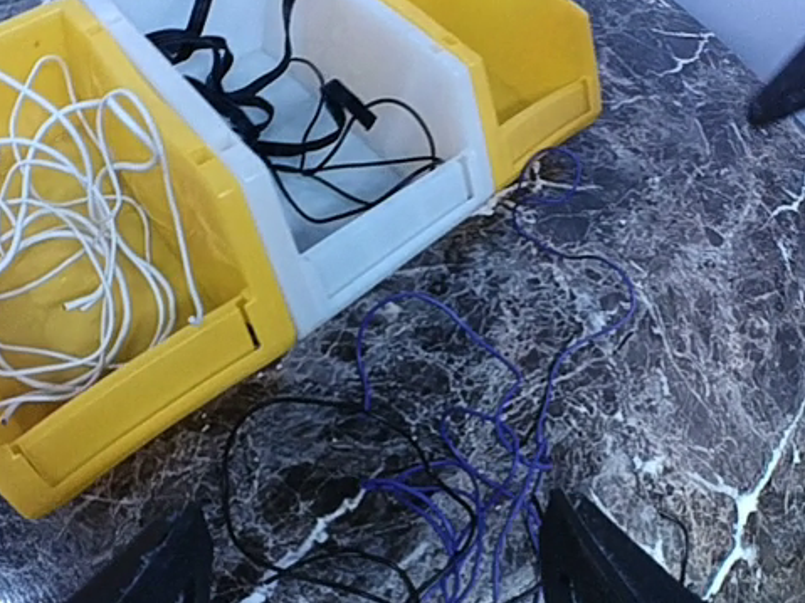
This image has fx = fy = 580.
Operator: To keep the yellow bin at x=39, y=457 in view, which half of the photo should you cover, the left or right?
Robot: right
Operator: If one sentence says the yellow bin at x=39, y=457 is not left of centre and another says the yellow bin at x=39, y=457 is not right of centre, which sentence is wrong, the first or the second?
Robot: the first
